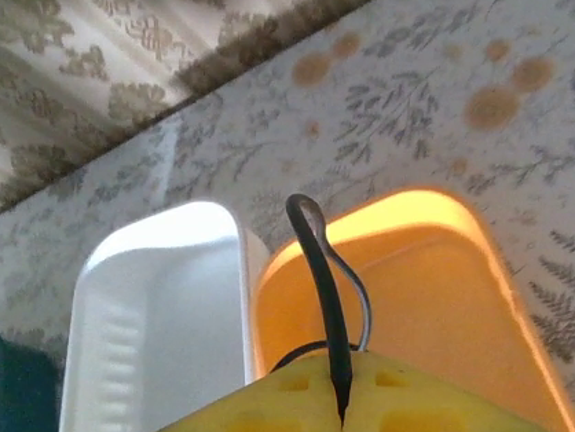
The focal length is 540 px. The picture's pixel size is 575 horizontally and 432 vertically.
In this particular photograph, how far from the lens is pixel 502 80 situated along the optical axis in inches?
15.85

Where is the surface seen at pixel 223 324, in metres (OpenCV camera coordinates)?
(-0.051, 0.087, 0.449)

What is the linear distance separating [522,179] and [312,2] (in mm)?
271

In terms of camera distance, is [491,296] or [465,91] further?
[465,91]

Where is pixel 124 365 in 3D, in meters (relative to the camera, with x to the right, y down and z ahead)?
(-0.136, 0.125, 0.472)

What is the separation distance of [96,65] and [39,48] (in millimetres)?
51

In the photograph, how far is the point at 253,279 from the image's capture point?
384 millimetres

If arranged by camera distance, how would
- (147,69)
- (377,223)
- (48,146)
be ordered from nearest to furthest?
(377,223) < (147,69) < (48,146)

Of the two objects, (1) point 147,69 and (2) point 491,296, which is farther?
(1) point 147,69

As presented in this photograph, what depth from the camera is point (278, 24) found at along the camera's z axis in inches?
20.64

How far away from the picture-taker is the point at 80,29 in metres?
0.489

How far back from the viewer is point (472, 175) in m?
0.388

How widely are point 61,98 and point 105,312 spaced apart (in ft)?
0.744

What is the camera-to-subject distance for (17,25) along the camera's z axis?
474 mm

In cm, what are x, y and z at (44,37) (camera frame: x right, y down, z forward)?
(-21.7, -16.0, 49.0)

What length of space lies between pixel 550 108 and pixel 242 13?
11.53 inches

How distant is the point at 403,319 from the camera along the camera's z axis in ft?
1.224

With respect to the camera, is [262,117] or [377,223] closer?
[377,223]

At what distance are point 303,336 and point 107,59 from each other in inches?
12.82

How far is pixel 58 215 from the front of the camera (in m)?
0.611

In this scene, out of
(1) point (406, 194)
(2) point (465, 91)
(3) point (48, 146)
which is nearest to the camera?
(1) point (406, 194)

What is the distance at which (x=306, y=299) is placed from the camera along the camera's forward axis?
1.320 feet

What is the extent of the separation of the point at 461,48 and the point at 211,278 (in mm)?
288
